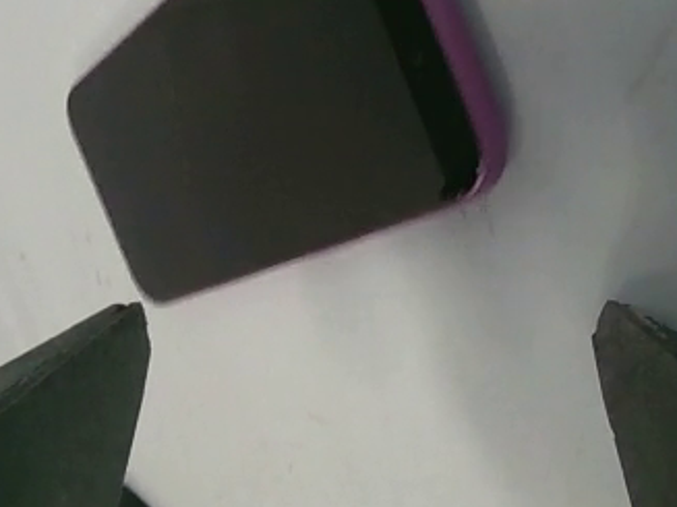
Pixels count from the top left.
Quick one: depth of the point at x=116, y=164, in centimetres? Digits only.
23.6

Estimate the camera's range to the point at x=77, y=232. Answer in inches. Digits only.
11.1

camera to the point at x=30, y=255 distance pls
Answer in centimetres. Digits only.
31.6

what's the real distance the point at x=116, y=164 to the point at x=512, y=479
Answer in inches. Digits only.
5.5

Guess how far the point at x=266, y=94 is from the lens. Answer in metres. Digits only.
0.181

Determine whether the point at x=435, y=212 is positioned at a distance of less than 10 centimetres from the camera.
no

